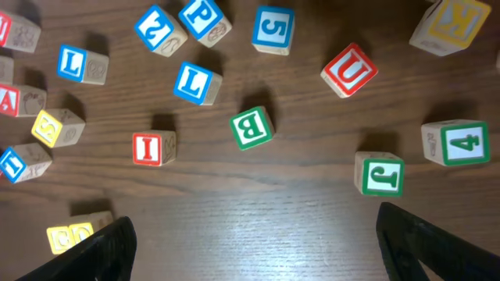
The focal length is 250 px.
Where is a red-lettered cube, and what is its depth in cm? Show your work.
Position in the image: (351, 69)
Edge pixels: (335, 57), (361, 86)
Apparent span = sqrt((361 - 335)^2 + (86 - 57)^2) = 39 px
True span: about 3.0 cm
Distance = focal length * true span / apparent span = 250 * 3.0 / 39 = 19.2 cm
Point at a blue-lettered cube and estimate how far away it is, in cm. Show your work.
Position in the image: (275, 19)
Edge pixels: (254, 27), (293, 33)
Apparent span = sqrt((293 - 254)^2 + (33 - 27)^2) = 39 px
True span: about 3.2 cm
Distance = focal length * true span / apparent span = 250 * 3.2 / 39 = 20.5 cm
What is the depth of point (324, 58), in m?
0.225
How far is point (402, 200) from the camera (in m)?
0.226
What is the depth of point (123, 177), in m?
0.281
